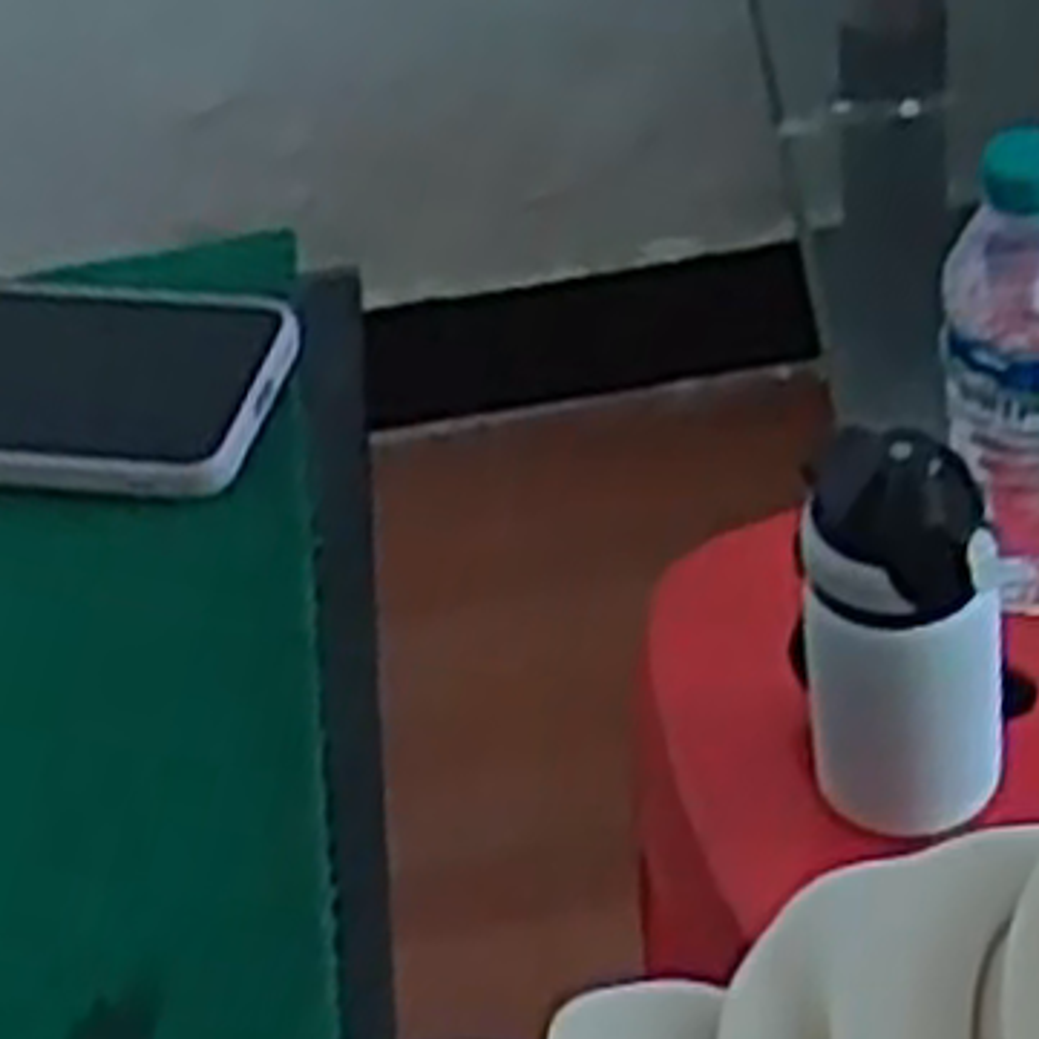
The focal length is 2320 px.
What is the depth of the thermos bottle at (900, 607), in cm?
88.2
